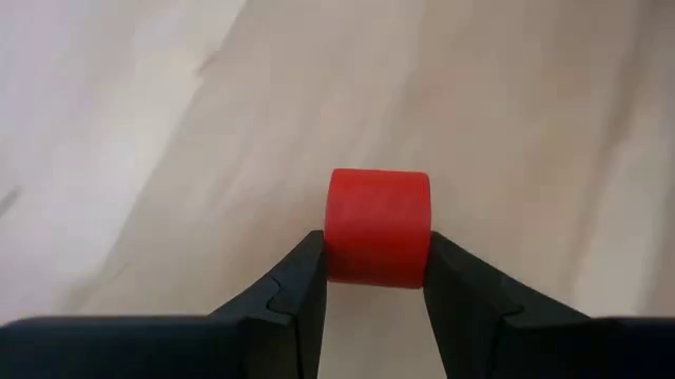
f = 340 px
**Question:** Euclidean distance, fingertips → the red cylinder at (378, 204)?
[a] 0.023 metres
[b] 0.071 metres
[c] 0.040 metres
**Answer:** a

